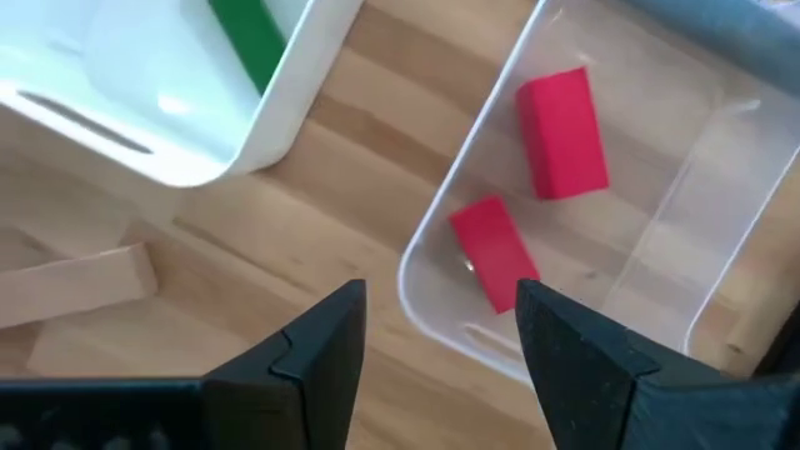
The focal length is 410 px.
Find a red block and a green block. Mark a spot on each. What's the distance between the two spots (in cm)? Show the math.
Red block: at (554, 98), depth ≈ 19.7 cm
Green block: at (248, 43), depth ≈ 21.0 cm
Gap in the image plane ≈ 15.8 cm
Depth gap = 21.0 - 19.7 = 1.3 cm
Total distance = √(gap in the image plane² + depth gap²) = √(15.8² + 1.3²) = 15.9 cm
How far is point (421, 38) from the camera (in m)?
0.228
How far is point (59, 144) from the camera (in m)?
0.227
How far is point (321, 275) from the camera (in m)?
0.241
